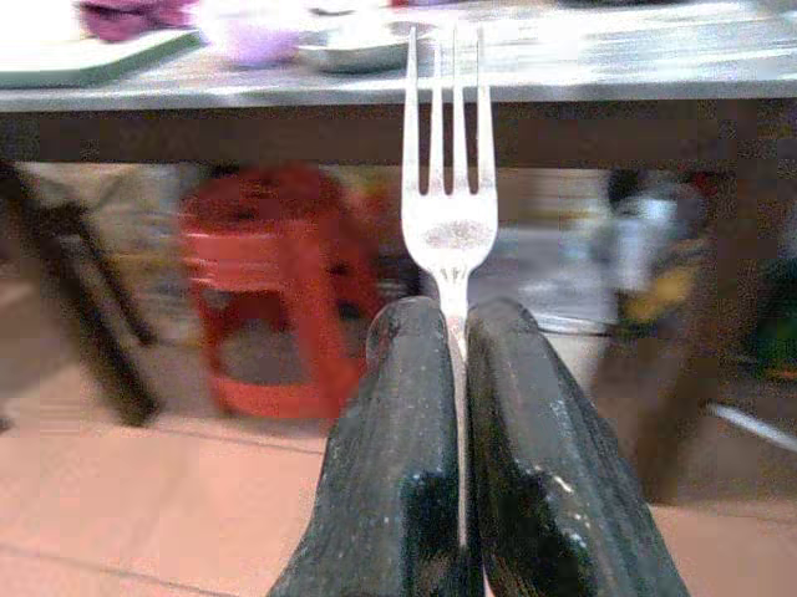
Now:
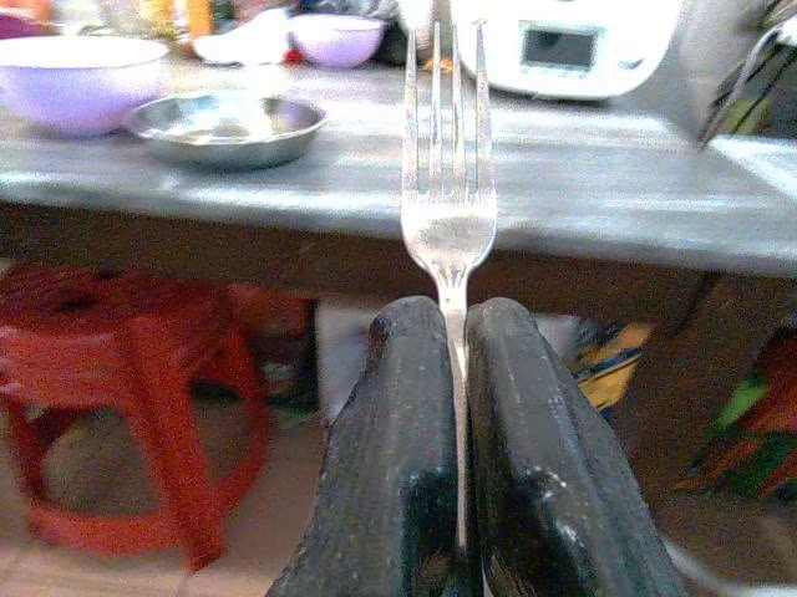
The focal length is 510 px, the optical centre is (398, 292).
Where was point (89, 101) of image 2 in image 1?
[265, 37]
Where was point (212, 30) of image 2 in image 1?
out of view
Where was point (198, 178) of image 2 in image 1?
[344, 79]
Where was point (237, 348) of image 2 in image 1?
[358, 258]
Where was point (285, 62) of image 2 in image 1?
[385, 7]
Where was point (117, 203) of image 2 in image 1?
[294, 101]
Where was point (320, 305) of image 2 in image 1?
hidden
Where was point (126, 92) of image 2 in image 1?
[288, 28]
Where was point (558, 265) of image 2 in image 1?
[617, 117]
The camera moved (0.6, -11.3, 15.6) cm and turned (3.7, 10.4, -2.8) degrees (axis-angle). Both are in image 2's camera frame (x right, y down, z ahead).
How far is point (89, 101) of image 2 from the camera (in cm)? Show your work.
In image 1: (265, 37)
Lens distortion: small
Without the rotation = (265, 37) rotated by (-3.7, -10.4, 2.8) degrees = (179, 54)
Parallax in x = 179 - 89 = 90 px
Pixels from centre = 179 - 398 = -219 px
Depth = (focal length * move right - pixels from centre * move ahead) / parallax = (510 * 0.6 - (-219) * 15.6) / 90 = (306 - (-3416.4)) / 90 = 3722.4 / 90 = 41.4 cm
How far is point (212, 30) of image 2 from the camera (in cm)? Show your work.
In image 1: out of view, so can't triangulate
Depth ≈ 79.8 cm
